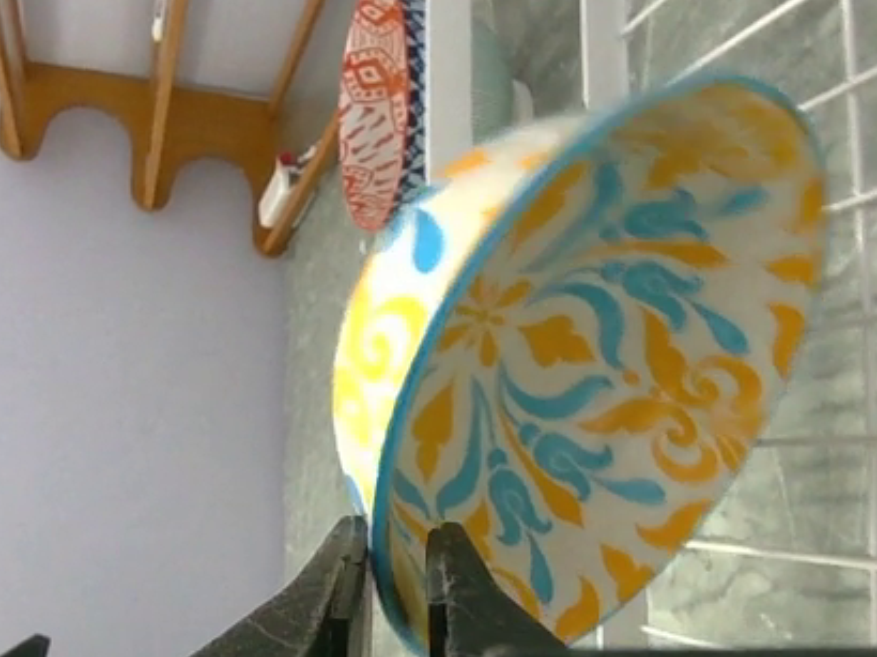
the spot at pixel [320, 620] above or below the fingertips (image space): Below.
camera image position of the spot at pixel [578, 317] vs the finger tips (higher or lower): Higher.
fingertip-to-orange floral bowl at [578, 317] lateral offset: Right 3.2 cm.
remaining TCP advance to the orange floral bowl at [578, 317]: 5.3 cm.
